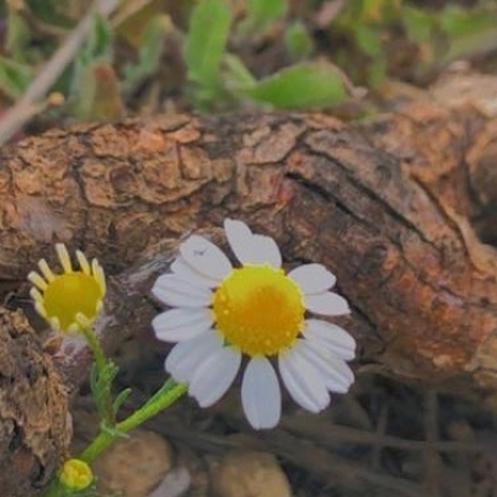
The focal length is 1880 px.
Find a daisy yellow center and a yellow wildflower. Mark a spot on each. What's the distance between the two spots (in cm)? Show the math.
Daisy yellow center: at (258, 309), depth: about 21.0 cm
Yellow wildflower: at (68, 291), depth: about 21.0 cm
Difference in the image plane: about 2.1 cm
Depth difference = 21.0 - 21.0 = 0.0 cm
Total distance = sqrt(difference in the image plane^2 + depth difference^2) = sqrt(2.1^2 + 0.0^2) = 2.1 cm
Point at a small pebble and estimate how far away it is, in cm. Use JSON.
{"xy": [251, 483], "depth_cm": 24.8}
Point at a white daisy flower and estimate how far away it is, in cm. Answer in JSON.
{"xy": [253, 325], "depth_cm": 21.0}
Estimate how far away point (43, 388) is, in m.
0.203
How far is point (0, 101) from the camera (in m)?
0.286
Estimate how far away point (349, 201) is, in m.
0.233
